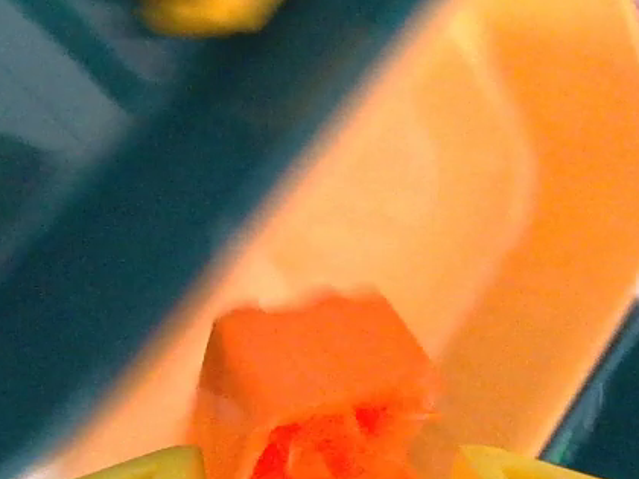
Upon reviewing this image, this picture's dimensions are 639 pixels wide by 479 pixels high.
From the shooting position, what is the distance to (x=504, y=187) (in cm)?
27.5

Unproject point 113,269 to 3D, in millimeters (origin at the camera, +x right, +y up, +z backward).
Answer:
(-49, -7, -141)

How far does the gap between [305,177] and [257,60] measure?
4.9 centimetres

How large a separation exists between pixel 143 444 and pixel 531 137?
0.203 metres

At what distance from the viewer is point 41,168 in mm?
159

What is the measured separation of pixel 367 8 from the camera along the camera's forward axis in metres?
0.152

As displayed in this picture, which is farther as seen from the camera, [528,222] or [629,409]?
[629,409]

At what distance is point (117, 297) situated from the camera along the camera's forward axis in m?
0.133

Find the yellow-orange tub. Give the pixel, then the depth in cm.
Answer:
(560,189), 27.1 cm

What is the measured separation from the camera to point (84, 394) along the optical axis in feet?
0.383

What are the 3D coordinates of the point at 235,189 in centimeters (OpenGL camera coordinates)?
(-1.9, 1.1, -13.4)

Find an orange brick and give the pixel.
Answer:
(317, 371)

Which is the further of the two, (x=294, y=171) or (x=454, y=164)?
(x=454, y=164)

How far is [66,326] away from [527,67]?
19.5 cm

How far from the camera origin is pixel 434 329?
269mm

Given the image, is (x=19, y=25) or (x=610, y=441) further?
(x=610, y=441)

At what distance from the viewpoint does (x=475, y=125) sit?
0.833 ft

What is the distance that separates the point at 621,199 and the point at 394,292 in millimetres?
105

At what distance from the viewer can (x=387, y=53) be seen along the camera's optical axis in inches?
5.56
